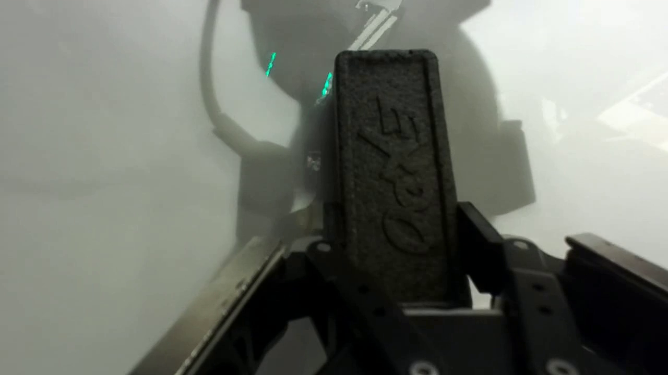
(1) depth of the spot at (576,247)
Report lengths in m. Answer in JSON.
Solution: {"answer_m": 0.121}
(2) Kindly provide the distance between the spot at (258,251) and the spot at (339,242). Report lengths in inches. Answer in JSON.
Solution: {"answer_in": 1.4}
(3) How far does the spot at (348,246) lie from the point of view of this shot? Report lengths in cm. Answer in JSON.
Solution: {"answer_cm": 14.6}
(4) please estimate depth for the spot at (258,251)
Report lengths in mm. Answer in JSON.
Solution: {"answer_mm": 116}
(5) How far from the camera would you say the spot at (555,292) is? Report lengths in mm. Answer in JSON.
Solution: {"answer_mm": 95}
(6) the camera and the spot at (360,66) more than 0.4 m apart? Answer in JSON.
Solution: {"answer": false}
